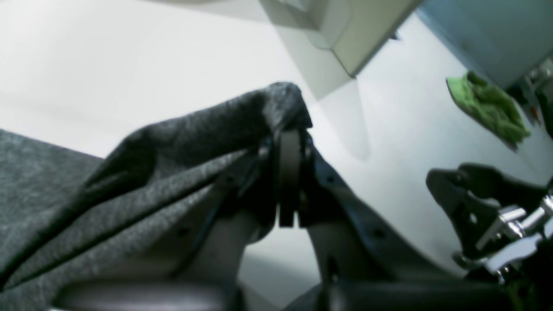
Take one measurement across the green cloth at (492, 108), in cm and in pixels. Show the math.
Actual size ≈ 27.7 cm
Opposite edges: (452, 77), (527, 135)
Size in the image = √((527 − 452)² + (135 − 77)²) = 95 px
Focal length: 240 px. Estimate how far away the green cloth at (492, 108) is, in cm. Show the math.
Depth = focal length × actual size / size in the image = 240 × 27.7 / 95 = 70.0 cm
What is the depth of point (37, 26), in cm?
31.4
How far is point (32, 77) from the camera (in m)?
0.278
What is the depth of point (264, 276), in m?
0.260
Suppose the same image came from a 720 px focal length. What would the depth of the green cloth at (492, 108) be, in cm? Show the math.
Depth = focal length × actual size / size in the image = 720 × 27.7 / 95 = 209.9 cm
